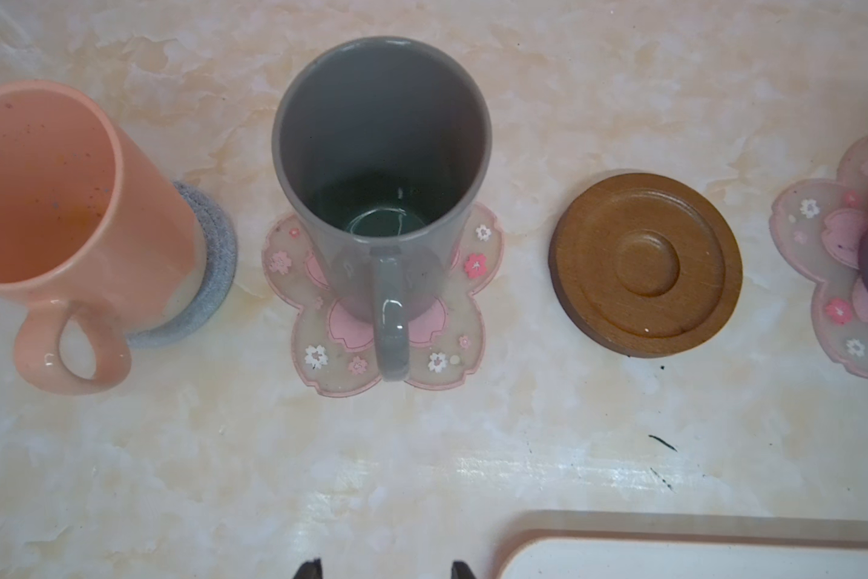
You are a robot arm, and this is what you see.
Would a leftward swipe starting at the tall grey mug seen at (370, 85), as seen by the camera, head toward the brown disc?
no
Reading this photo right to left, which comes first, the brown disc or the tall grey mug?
the brown disc
